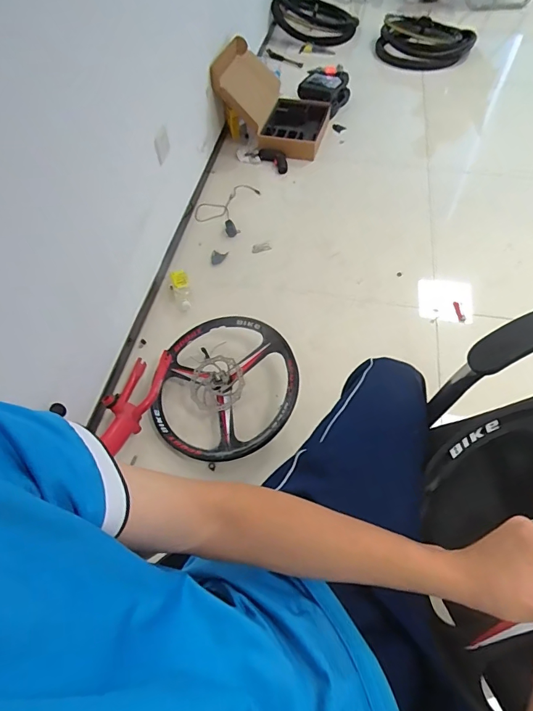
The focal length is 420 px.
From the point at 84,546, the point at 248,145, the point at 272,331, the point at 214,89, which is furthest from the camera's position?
the point at 248,145

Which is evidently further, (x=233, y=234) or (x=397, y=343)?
(x=233, y=234)

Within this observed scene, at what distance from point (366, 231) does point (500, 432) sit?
114.4cm

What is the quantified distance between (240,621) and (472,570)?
20.9cm

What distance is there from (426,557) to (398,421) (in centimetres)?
24.2

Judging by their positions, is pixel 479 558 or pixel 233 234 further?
pixel 233 234

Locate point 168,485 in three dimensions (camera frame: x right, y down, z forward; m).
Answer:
(-0.083, 0.110, 0.358)

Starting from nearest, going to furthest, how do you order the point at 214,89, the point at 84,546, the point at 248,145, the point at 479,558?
the point at 84,546, the point at 479,558, the point at 214,89, the point at 248,145

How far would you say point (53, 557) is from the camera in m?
0.250

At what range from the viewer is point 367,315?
142.7cm

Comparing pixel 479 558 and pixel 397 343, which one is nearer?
pixel 479 558

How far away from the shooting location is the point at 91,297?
0.844 meters

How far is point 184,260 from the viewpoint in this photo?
1.502m

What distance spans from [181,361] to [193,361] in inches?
1.37

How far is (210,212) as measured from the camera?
1.704 metres

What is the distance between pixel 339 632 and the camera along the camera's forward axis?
1.356 feet

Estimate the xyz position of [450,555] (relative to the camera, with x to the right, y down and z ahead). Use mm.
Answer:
(170, 185, 392)

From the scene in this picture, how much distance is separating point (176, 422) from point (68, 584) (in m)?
0.954

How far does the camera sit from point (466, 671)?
49.2 centimetres

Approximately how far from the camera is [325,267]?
1.481 m

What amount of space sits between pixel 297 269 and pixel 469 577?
3.990 ft

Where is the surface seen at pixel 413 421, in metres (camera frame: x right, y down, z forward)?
(0.211, 0.096, 0.611)

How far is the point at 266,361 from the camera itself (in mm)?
1170
